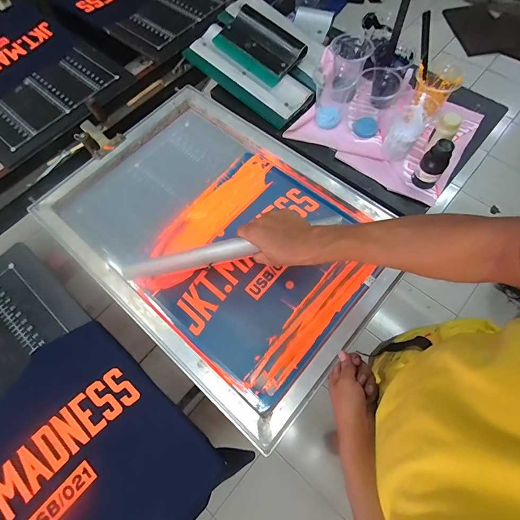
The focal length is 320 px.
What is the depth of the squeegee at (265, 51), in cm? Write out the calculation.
Edge pixels: (225, 23), (291, 70)
Actual size ≈ 19.9 cm
Apparent size = √((291 − 225)² + (70 − 23)²) = 81 px
Depth = focal length × actual size / apparent size = 320 × 19.9 / 81 = 78.6 cm
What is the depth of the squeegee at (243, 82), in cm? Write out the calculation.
Edge pixels: (195, 40), (297, 115)
Actual size ≈ 30.3 cm
Apparent size = √((297 − 195)² + (115 − 40)²) = 127 px
Depth = focal length × actual size / apparent size = 320 × 30.3 / 127 = 76.3 cm
